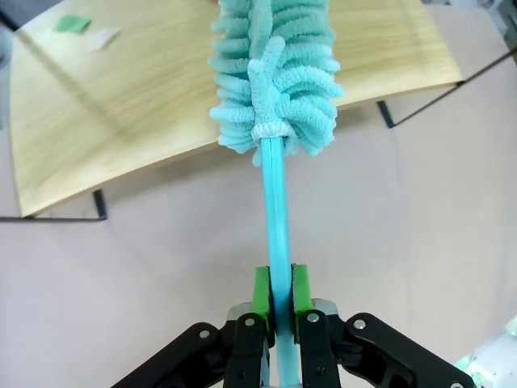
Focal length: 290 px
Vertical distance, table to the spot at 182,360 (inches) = 3.9
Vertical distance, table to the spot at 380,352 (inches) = 4.0
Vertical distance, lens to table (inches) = 7.4
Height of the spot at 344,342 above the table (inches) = 3.6
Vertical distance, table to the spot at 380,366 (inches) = 4.0
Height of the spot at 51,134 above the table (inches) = 0.0
